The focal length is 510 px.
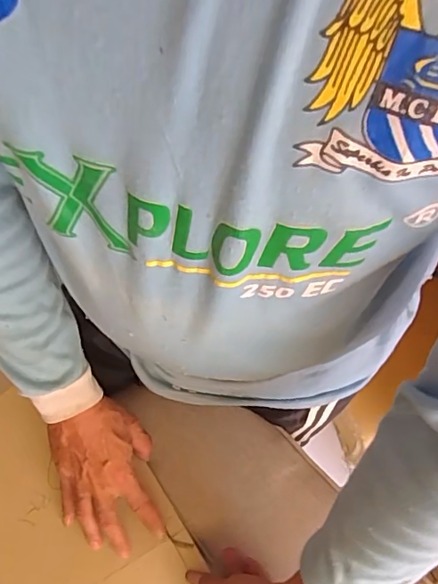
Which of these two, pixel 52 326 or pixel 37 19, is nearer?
pixel 37 19

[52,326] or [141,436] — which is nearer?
[52,326]

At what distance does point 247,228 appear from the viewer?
24.6cm

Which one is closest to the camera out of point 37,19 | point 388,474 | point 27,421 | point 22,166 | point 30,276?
point 37,19

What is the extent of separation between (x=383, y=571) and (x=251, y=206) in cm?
27.2

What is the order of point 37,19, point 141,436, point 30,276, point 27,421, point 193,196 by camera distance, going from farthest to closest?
1. point 27,421
2. point 141,436
3. point 30,276
4. point 193,196
5. point 37,19

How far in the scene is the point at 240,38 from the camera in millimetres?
191

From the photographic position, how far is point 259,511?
0.54 metres

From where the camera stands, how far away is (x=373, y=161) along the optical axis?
206mm

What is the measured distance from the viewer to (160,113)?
0.730 ft

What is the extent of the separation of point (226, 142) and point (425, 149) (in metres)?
0.07

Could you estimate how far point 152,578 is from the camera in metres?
0.49

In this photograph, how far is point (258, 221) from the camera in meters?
0.24

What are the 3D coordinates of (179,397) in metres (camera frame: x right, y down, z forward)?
(-0.043, 0.116, 0.539)

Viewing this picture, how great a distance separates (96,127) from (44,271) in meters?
0.23

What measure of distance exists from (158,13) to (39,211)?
14.3 centimetres

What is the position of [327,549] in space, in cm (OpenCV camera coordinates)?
(8.2, 19.2, 35.4)

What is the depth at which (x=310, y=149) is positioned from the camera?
0.21 meters

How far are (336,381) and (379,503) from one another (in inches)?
7.30

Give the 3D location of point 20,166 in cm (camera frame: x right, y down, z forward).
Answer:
(-10.1, -5.8, 27.9)

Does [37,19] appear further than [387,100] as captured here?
Yes

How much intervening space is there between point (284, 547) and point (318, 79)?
471 millimetres

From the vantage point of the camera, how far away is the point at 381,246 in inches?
10.34
